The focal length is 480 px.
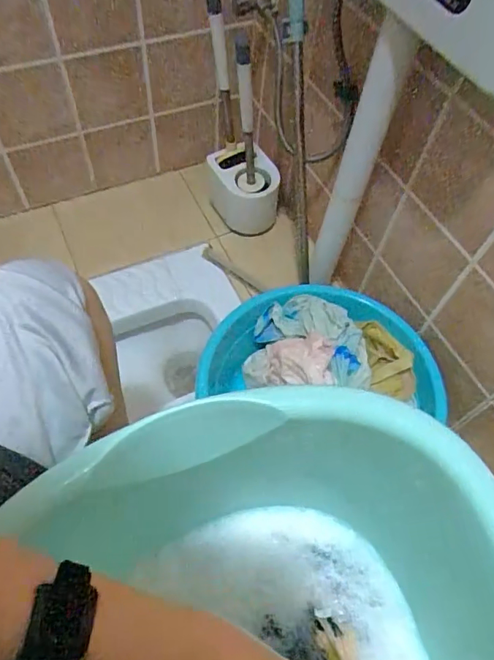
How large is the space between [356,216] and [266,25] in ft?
1.509

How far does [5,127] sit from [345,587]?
0.931m

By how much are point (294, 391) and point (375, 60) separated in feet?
1.432

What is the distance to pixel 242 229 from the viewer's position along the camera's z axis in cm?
106.3

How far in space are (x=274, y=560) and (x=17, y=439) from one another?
34.3 centimetres

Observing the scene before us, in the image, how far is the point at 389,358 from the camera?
726mm

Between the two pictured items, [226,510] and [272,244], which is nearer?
[226,510]

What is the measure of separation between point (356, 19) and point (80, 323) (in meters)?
0.554

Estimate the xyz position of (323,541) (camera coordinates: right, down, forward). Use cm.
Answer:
(9.3, 25.8, 58.2)

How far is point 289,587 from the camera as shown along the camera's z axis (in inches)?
22.01

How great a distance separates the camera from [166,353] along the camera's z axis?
3.461 ft

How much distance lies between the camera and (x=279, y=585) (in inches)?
22.04

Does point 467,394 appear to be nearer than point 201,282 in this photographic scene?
Yes

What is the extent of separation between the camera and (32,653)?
0.276 meters

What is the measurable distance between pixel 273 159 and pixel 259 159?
39 millimetres

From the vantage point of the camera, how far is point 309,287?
820 mm

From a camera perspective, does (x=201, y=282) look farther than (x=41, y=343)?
Yes

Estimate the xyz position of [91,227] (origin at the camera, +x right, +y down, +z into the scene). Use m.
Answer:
(-0.390, -0.256, 1.194)

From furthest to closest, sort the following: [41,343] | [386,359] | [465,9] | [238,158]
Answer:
[238,158] → [386,359] → [465,9] → [41,343]

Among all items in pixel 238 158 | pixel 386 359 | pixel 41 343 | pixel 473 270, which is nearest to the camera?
pixel 41 343

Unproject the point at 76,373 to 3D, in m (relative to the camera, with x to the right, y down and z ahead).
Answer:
(-0.150, 0.038, 0.419)

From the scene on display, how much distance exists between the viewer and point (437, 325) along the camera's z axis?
2.548 ft

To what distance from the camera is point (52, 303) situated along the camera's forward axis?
0.409 metres
